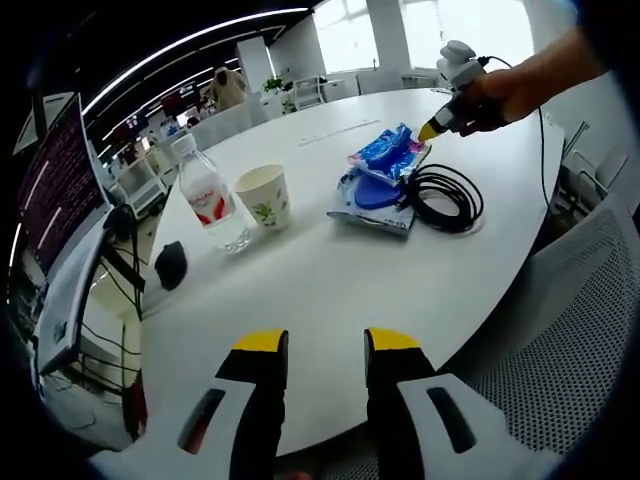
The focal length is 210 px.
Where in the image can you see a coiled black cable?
(440, 199)

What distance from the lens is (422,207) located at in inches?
10.03

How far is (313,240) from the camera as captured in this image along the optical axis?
0.274 m

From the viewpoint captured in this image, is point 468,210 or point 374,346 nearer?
point 374,346

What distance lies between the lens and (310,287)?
0.737ft

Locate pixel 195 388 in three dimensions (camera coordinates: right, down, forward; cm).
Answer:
(-14.1, 16.2, 15.1)

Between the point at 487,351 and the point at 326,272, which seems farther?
the point at 326,272

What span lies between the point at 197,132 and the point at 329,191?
1.023m

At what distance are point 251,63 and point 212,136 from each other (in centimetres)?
499.5

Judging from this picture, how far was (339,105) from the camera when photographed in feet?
2.996

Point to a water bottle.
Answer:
[208, 200]

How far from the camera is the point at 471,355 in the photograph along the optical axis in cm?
13.4

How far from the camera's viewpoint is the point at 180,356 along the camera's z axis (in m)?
0.180

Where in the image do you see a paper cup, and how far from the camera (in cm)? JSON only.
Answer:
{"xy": [265, 196], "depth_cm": 25.4}

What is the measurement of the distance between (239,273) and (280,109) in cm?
341.6

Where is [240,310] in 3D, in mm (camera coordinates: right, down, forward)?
(-98, 83, 218)

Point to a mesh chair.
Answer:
[576, 320]

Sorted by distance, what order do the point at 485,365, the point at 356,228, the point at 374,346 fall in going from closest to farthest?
1. the point at 374,346
2. the point at 485,365
3. the point at 356,228

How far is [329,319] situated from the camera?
0.194m

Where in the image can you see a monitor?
[56,180]

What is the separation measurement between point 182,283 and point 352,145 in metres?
0.461

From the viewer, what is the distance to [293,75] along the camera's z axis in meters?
4.328
